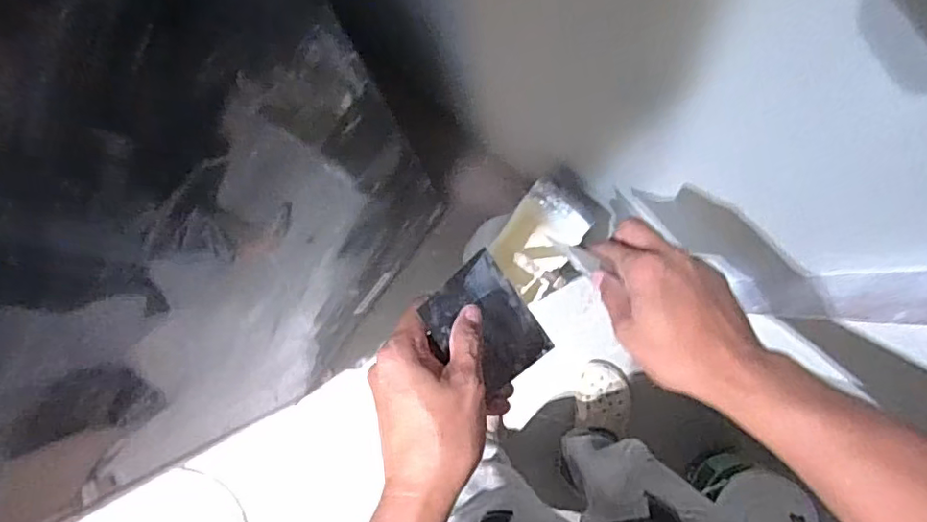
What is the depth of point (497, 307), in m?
0.434
